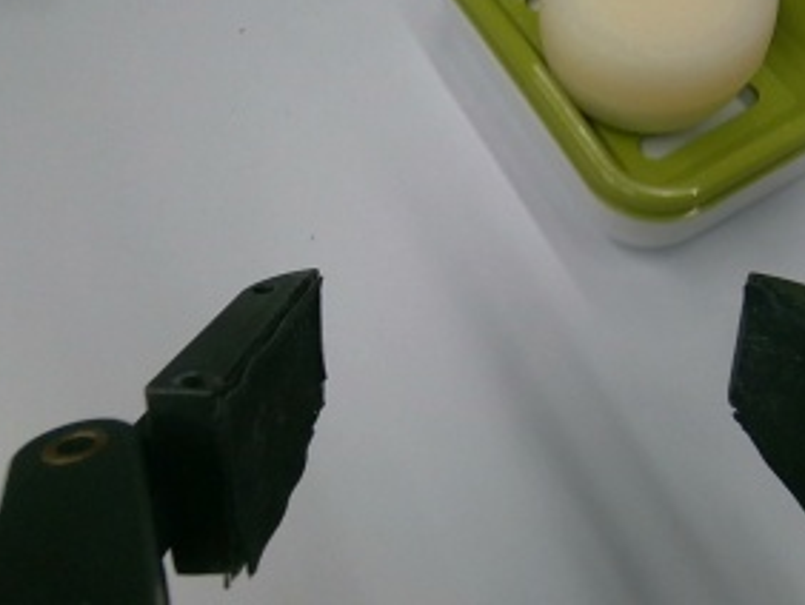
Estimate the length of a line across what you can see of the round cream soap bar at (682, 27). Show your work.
Real size ≈ 6.2 cm
Edges: (540, 27), (772, 27)
Size in pixels = 772 - 540 = 232 px
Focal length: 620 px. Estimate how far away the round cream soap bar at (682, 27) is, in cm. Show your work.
Depth = focal length · real size / size in pixels = 620 · 6.2 / 232 = 16.6 cm
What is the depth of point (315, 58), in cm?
23.3
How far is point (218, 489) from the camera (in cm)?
6.4
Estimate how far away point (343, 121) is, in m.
0.221
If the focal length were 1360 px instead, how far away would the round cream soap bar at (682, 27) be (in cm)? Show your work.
Depth = focal length · real size / size in pixels = 1360 · 6.2 / 232 = 36.3 cm
